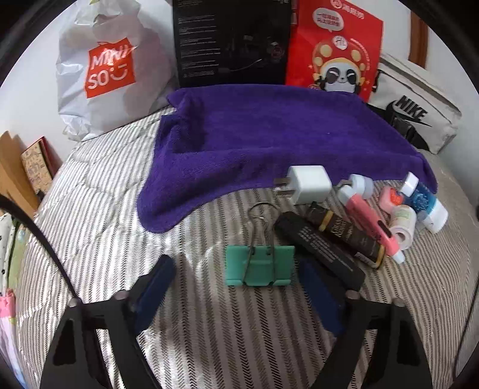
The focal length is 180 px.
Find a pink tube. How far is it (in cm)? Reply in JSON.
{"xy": [368, 218], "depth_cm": 12.5}
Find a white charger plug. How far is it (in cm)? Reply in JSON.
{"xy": [309, 184], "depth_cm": 13.2}
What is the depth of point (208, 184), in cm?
13.9
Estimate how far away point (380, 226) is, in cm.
11.7
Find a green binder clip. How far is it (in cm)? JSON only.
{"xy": [259, 266], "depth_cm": 10.5}
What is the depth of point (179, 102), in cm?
23.3
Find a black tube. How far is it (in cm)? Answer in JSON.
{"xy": [320, 249], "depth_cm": 11.3}
